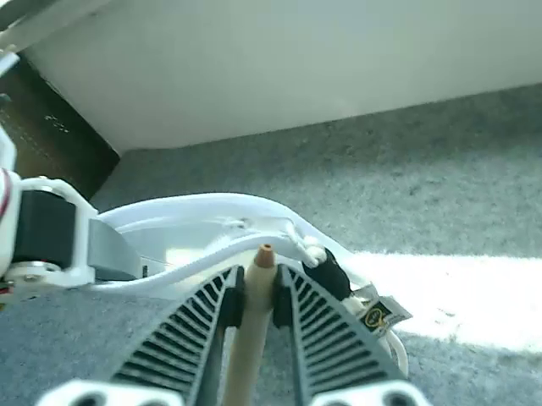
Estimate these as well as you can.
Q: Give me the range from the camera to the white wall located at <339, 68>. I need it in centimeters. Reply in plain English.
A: The depth of the white wall located at <339, 68> is 45.9 centimetres.
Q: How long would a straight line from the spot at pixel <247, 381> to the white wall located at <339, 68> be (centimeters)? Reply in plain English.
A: Measured point to point, the spot at pixel <247, 381> and the white wall located at <339, 68> are 40.4 centimetres apart.
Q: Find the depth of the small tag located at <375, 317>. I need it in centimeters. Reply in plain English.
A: The distance from the camera to the small tag located at <375, 317> is 21.4 centimetres.
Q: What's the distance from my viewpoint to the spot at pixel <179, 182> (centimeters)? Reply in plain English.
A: The range from the camera to the spot at pixel <179, 182> is 60.2 centimetres.
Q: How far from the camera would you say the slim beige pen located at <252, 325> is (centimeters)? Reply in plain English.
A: Along the camera's viewing axis, the slim beige pen located at <252, 325> is 12.7 centimetres out.
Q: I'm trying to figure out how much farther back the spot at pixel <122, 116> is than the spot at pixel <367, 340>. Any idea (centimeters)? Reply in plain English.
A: The front-to-back separation from the spot at pixel <367, 340> back to the spot at pixel <122, 116> is 57.6 centimetres.
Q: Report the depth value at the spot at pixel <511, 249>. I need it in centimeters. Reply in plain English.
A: Measured from the camera, the spot at pixel <511, 249> is 30.0 centimetres away.
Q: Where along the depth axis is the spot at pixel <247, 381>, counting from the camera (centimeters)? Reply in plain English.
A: The estimated depth of the spot at pixel <247, 381> from the camera is 13.3 centimetres.
